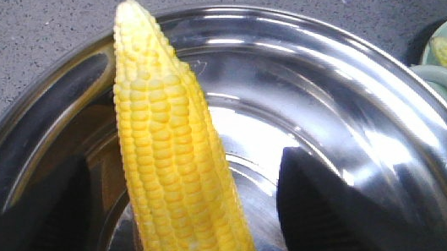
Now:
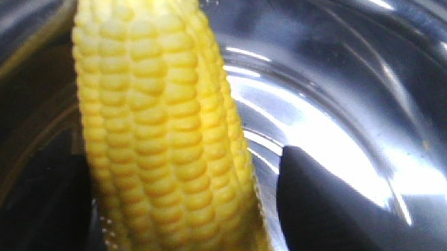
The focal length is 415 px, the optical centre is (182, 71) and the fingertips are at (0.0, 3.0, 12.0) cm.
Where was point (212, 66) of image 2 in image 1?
[198, 105]
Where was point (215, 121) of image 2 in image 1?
[201, 138]
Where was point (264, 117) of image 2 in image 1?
[239, 142]
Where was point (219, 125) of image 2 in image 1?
[203, 141]
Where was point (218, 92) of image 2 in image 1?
[202, 121]
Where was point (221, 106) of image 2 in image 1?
[205, 129]
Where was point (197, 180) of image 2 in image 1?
[191, 174]
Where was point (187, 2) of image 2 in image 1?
[181, 67]
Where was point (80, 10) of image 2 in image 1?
[118, 74]
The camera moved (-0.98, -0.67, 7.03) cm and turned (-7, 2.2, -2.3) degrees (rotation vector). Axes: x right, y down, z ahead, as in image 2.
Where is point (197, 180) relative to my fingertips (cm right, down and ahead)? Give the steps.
Match in image 1: (191, 174)
Lens distortion: small
Corrected for the turn = (191, 174) rotated by (7, -2.2, 2.3) degrees = (172, 121)
Parallax in y = 121 − 180 = -59 px
Pixels from centre = 121 − 71 = 50 px
Depth = (focal length × move down − pixels from centre × move ahead) / parallax = (415 × (-0.67) − 50 × 7.03) / (-59) = (-278.05 − 351.5) / (-59) = -629.55 / (-59) = 10.7 cm
Right of the camera = (x − centre x) × depth / focal length = (197 − 182) × 10.7 / 415 = 0.4 cm
Down from the camera = (y − centre y) × depth / focal length = (180 − 71) × 10.7 / 415 = 2.8 cm
Offset = (right, down, depth) − fingertips = (0.4, 2.8, 10.7) − (0.0, 3.0, 12.0) = (0.4, -0.2, -1.3) cm
Between the fingers? yes
